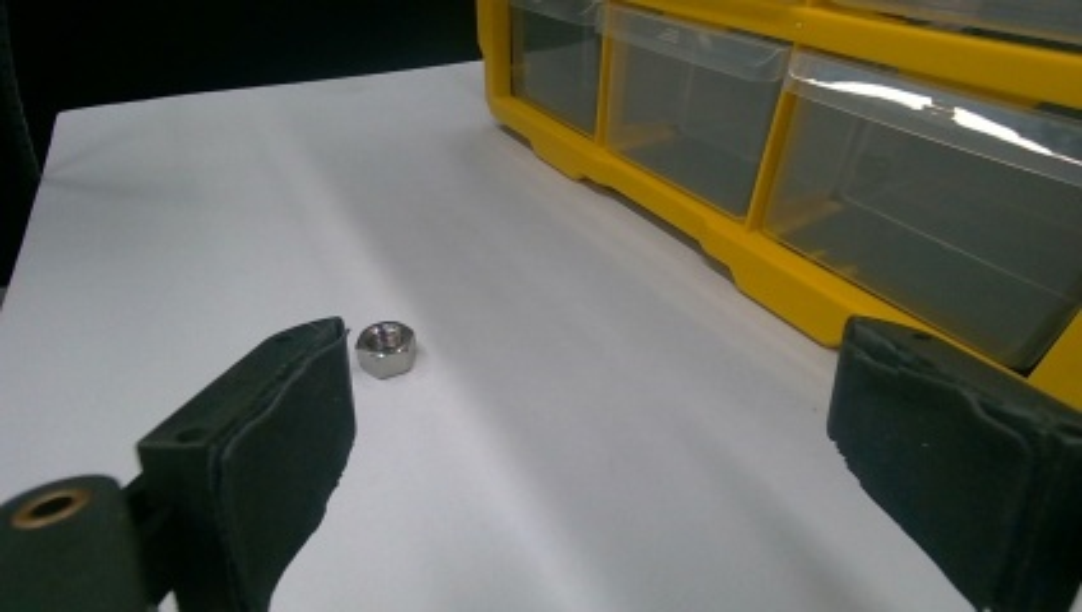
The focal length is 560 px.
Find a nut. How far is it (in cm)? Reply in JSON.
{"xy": [384, 340], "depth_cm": 21.8}
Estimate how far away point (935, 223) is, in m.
0.193
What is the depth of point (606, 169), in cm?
32.9
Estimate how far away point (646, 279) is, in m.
0.274
